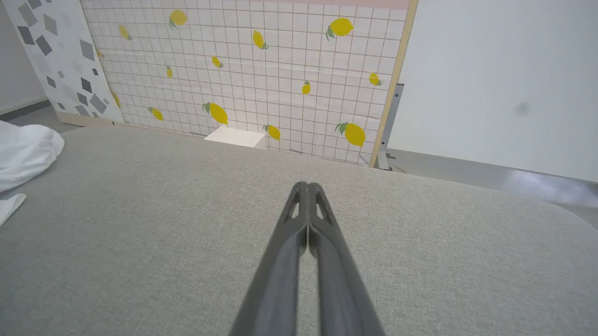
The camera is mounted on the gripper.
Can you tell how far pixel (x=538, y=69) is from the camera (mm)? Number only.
784
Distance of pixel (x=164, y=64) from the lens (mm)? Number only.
948
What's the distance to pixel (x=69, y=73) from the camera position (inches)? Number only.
43.1
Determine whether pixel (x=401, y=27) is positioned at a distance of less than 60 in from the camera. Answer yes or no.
Yes.
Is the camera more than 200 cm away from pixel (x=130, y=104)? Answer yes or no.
No.
